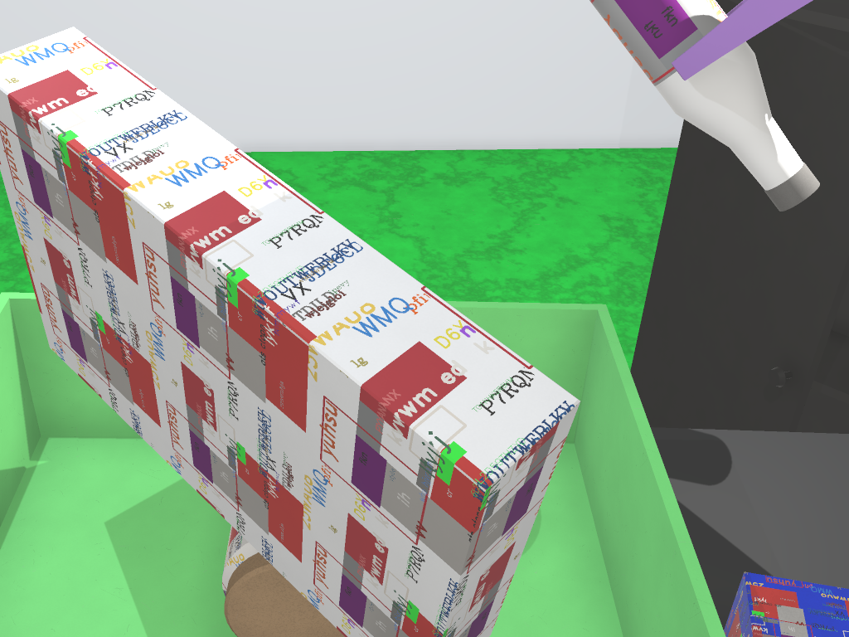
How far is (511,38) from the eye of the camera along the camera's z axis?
9.135 ft

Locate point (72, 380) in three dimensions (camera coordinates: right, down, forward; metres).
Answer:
(-0.242, 0.042, 0.654)

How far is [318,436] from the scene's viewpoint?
0.37 m

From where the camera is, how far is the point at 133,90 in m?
0.42

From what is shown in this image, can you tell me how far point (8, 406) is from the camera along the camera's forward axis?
618 mm

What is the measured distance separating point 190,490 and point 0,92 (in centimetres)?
31.6

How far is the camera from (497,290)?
2.29 metres

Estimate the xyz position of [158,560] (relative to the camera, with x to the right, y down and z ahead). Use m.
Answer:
(-0.165, 0.150, 0.592)

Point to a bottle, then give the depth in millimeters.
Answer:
(713, 89), 589 millimeters

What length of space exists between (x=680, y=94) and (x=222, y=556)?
409mm

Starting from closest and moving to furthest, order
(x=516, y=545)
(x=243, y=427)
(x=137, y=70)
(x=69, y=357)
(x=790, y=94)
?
1. (x=516, y=545)
2. (x=243, y=427)
3. (x=69, y=357)
4. (x=790, y=94)
5. (x=137, y=70)

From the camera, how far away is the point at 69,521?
61.5 centimetres

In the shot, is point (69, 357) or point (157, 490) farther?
point (157, 490)

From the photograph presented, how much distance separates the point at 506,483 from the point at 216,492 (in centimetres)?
21.7

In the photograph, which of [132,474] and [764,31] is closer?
[132,474]

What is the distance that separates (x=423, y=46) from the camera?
108.71 inches

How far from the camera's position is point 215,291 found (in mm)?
365

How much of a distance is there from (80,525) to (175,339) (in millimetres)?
256
